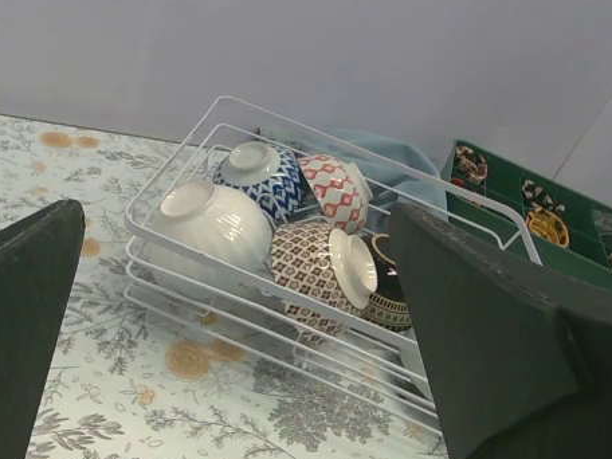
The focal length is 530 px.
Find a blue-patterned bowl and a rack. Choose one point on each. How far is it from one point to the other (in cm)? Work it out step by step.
Blue-patterned bowl: pixel (265, 172), depth ≈ 57.5 cm
Rack: pixel (363, 357), depth ≈ 52.5 cm
Difference across the image ≈ 20.7 cm
Depth difference = 57.5 − 52.5 = 5.0 cm
Total distance = √(difference across the image² + depth difference²) = √(20.7² + 5.0²) = 21.3 cm
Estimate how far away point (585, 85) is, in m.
0.91
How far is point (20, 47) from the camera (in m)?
0.69
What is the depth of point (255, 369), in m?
0.47
